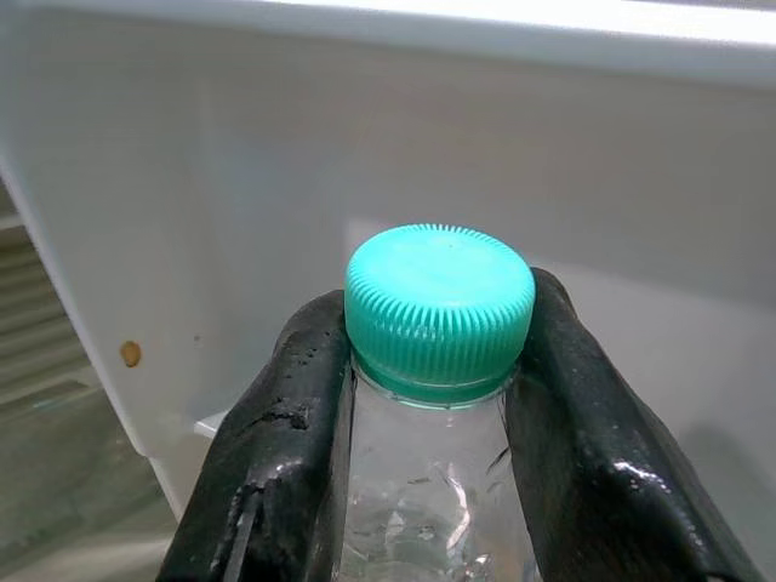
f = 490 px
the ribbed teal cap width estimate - 28 mm
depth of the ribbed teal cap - 69 mm
